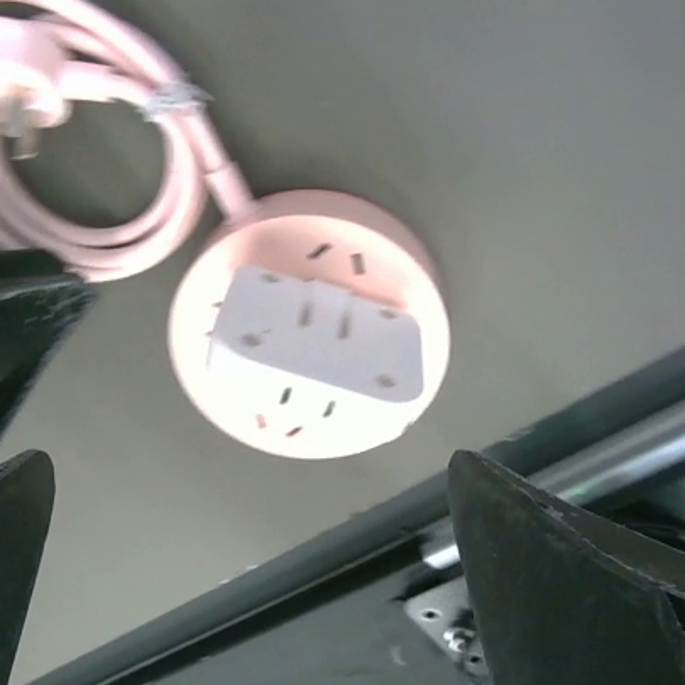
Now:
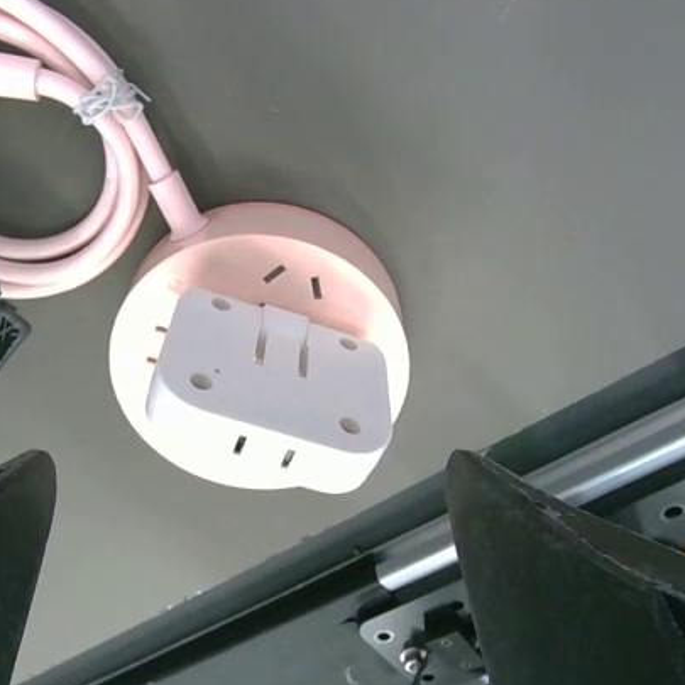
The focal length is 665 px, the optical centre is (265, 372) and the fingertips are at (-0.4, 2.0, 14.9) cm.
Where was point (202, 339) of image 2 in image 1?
[252, 306]
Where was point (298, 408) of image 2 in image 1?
[338, 364]
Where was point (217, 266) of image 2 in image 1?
[267, 245]
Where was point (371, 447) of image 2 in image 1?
[405, 398]
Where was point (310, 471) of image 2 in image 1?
[349, 420]
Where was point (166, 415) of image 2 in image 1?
[220, 368]
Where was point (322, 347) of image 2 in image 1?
[361, 316]
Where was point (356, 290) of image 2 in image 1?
[395, 266]
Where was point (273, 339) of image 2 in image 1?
[316, 307]
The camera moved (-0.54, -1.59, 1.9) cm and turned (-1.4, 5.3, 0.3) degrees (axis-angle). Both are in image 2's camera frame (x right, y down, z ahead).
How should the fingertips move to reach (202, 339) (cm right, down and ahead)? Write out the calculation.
In image 1: (252, 306)
Lens distortion: small
Without the rotation = (252, 306) rotated by (1.4, -5.3, -0.3) degrees = (190, 289)
Shift in y = 289 - 339 = -50 px
Pixels from centre = 289 - 372 = -83 px
Depth = (focal length · move down - pixels from centre · move ahead) / shift = (665 · (-1.59) - (-83) · 1.9) / (-50) = (-1057.35 - (-157.7)) / (-50) = -899.65 / (-50) = 18.0 cm
Right of the camera = (x - centre x) · depth / focal length = (202 - 265) · 18.0 / 665 = -1.7 cm
Down from the camera = (y - centre y) · depth / focal length = (339 - 372) · 18.0 / 665 = -0.9 cm
Offset = (right, down, depth) - fingertips = (-1.7, -0.9, 18.0) - (-0.4, 2.0, 14.9) = (-1.3, -2.9, 3.1) cm
Would the fingertips close on that exact spot? no
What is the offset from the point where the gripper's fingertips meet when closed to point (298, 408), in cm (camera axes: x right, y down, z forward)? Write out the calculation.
In image 1: (338, 364)
Lens distortion: small
Without the rotation = (338, 364) rotated by (1.4, -5.3, -0.3) degrees = (276, 348)
Shift in y = 348 - 408 = -60 px
Pixels from centre = 348 - 372 = -24 px
Depth = (focal length · move down - pixels from centre · move ahead) / shift = (665 · (-1.59) - (-24) · 1.9) / (-60) = (-1057.35 - (-45.6)) / (-60) = -1011.75 / (-60) = 16.9 cm
Right of the camera = (x - centre x) · depth / focal length = (298 - 265) · 16.9 / 665 = 0.8 cm
Down from the camera = (y - centre y) · depth / focal length = (408 - 372) · 16.9 / 665 = 0.9 cm
Offset = (right, down, depth) - fingertips = (0.8, 0.9, 16.9) - (-0.4, 2.0, 14.9) = (1.2, -1.1, 2.0) cm
Would the fingertips close on that exact spot? no
